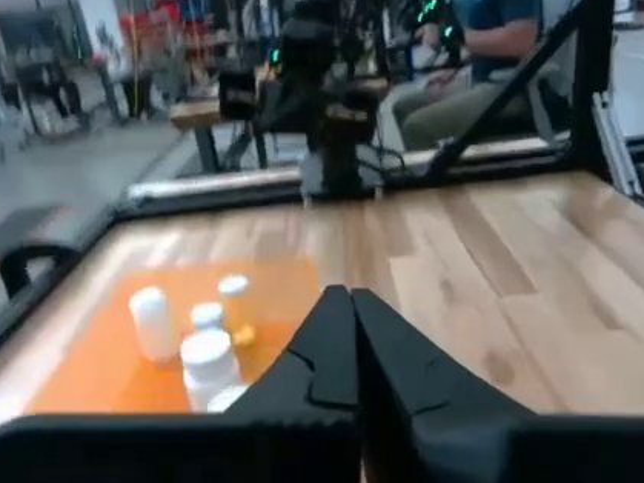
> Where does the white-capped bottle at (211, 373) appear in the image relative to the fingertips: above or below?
Below
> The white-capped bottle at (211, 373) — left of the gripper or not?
Yes
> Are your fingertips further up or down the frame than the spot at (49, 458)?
Up
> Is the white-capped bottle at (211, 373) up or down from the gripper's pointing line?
Down
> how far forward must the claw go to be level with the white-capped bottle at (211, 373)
18.7 centimetres
